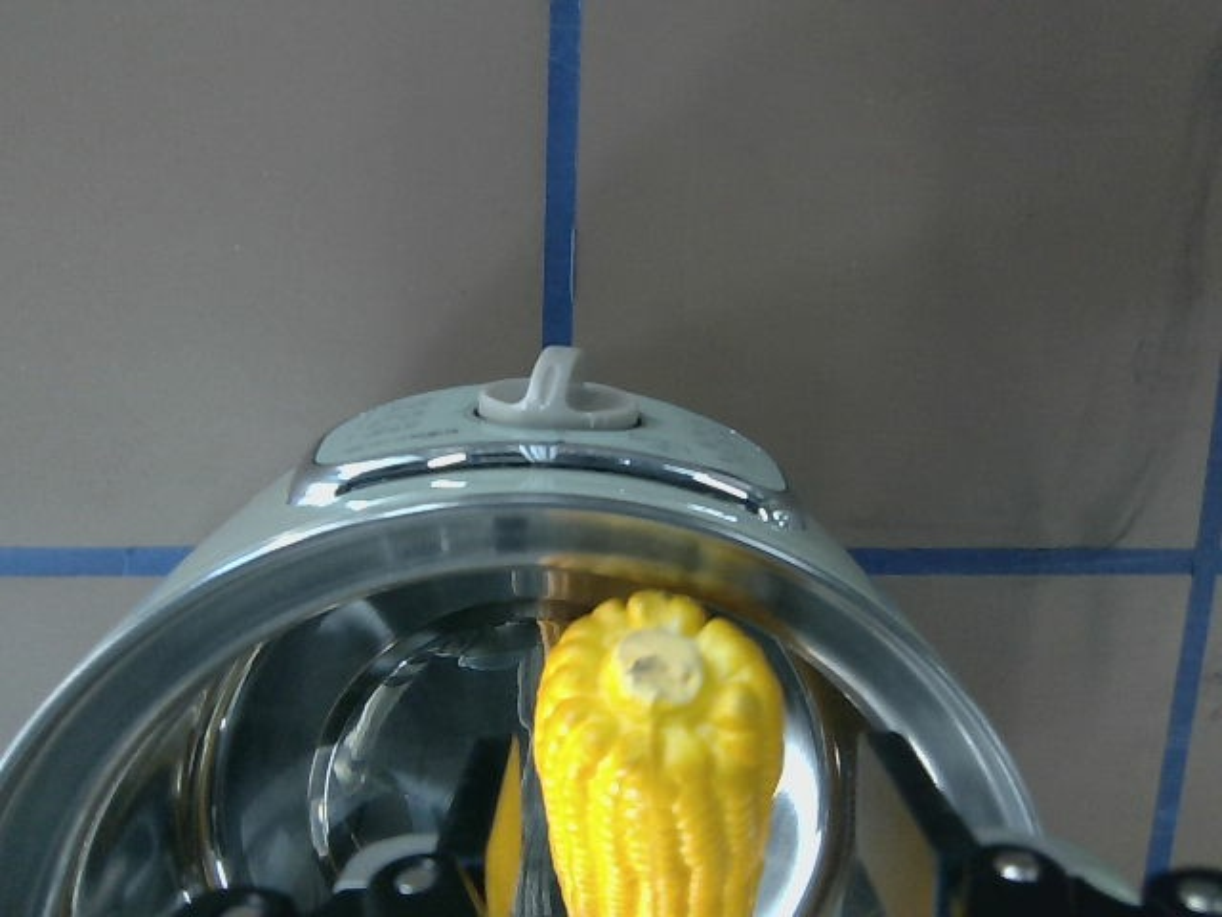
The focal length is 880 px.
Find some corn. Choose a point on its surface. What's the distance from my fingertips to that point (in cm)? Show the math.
Where the fingertips would meet: at (684, 778), depth ≈ 16.0 cm
Corn: at (659, 711), depth ≈ 16.5 cm
Ahead = object depth - fingertip depth = 16.5 - 16.0 = 0.5 cm
Right of the fingertips ≈ -0.4 cm
Down from the fingertips ≈ -1.1 cm
Total distance = √(ahead² + right² + down²) = √(0.5² + (-0.4)² + (-1.1)²) = 1.3 cm
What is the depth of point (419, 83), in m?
0.28
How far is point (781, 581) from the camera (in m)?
0.17
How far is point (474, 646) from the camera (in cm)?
26.3
